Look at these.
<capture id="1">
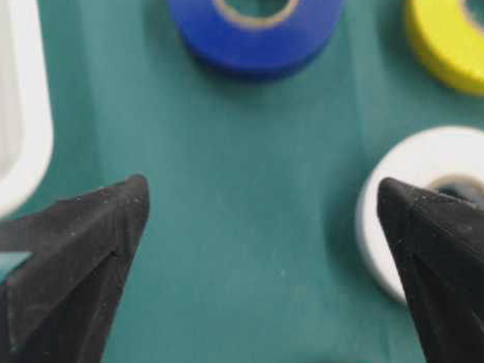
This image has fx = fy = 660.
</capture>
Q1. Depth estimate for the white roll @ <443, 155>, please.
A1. 26.1cm.

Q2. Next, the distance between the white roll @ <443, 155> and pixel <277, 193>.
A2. 6.9cm.

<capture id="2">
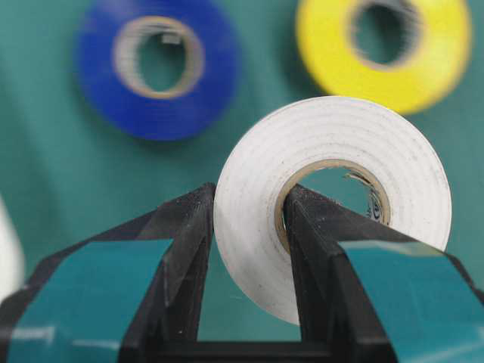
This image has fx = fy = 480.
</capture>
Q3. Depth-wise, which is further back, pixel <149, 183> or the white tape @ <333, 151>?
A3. Pixel <149, 183>.

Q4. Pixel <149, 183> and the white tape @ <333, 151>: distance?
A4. 12.9cm.

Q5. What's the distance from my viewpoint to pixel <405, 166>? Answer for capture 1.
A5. 26.0cm.

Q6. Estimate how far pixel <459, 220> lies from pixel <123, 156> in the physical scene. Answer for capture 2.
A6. 17.3cm.

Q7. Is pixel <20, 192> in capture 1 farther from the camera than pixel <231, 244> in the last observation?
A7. Yes.

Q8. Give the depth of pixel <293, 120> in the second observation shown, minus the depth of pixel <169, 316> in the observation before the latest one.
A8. -12.8cm.

